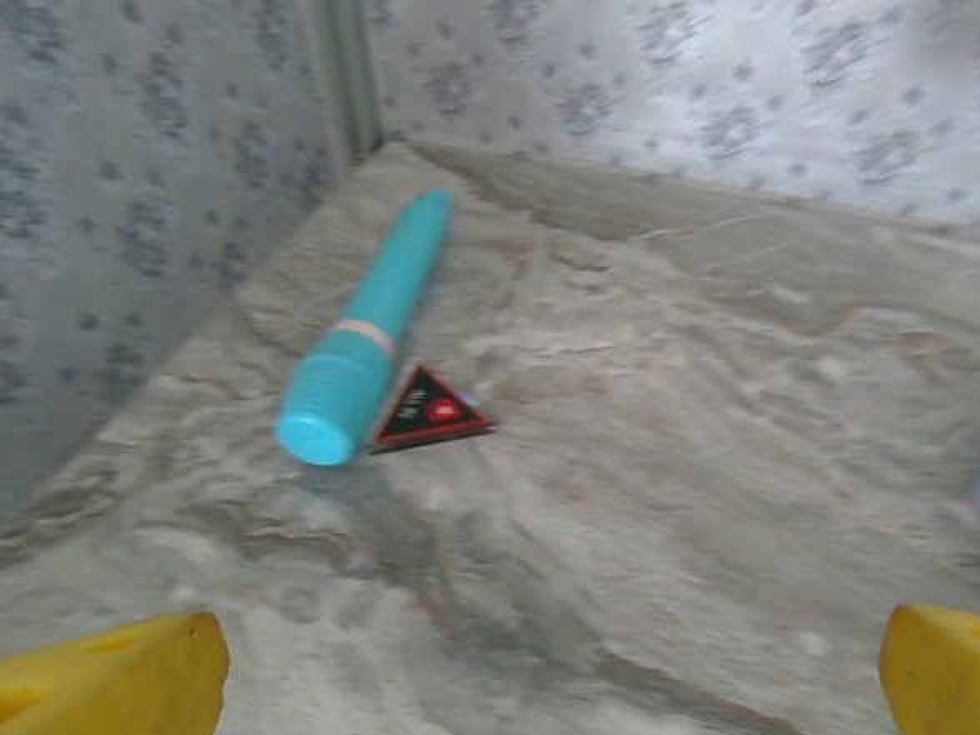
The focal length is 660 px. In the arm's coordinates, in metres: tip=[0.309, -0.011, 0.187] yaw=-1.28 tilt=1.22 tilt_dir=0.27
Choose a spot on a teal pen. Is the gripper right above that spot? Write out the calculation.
Teal pen: pixel (370, 325)
Where the gripper would land: below the image
Error right in the image ≈ -0.087 m
Error up in the image ≈ 0.228 m
Image right, in the arm's axes = (cos(yaw), sin(yaw)) = (cos(-1.28), sin(-1.28)) = (0.287, -0.958)
Image up, in the arm's axes = (-sin(yaw), cos(yaw)) = (0.958, 0.287)
Move = error right × image right + error up × image up = -0.087 × (0.287, -0.958) + 0.228 × (0.958, 0.287) = (0.193, 0.149) m
New position = tip + move = (0.309, -0.011) + (0.193, 0.149) = (0.502, 0.138) m
Distance to move = √(0.193² + 0.149²) = 0.244 m
Lined up (within 0.02 m)? 0.244 ≥ 0.02, so no
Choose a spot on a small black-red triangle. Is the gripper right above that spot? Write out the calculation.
Small black-red triangle: pixel (430, 409)
Where the gripper would land: below the image
Error right in the image ≈ -0.054 m
Error up in the image ≈ 0.196 m
Image right, in the arm's axes = (cos(yaw), sin(yaw)) = (cos(-1.28), sin(-1.28)) = (0.287, -0.958)
Image up, in the arm's axes = (-sin(yaw), cos(yaw)) = (0.958, 0.287)
Move = error right × image right + error up × image up = -0.054 × (0.287, -0.958) + 0.196 × (0.958, 0.287) = (0.172, 0.108) m
New position = tip + move = (0.309, -0.011) + (0.172, 0.108) = (0.481, 0.097) m
Distance to move = √(0.172² + 0.108²) = 0.203 m
Lined up (within 0.02 m)? 0.203 ≥ 0.02, so no
